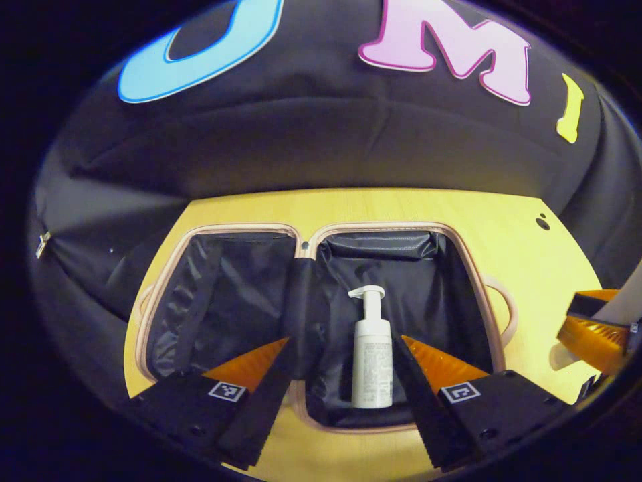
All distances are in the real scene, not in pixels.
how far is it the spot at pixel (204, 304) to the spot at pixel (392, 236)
Approximately 31.1 centimetres
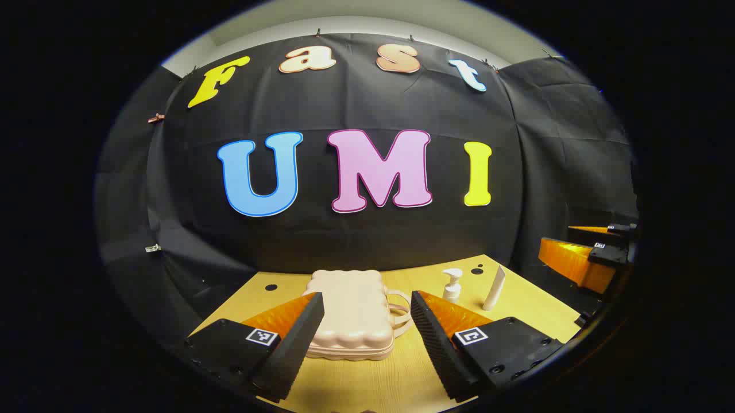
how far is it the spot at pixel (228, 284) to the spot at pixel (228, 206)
Approximately 42.2 centimetres
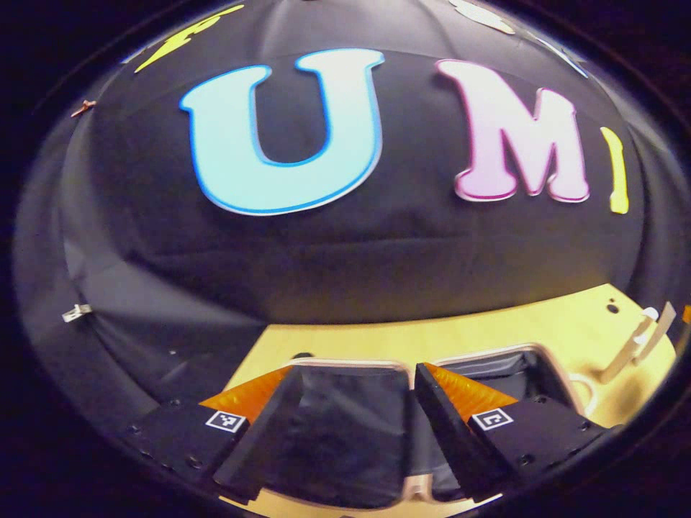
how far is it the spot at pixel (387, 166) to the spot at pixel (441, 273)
Approximately 24.1 centimetres
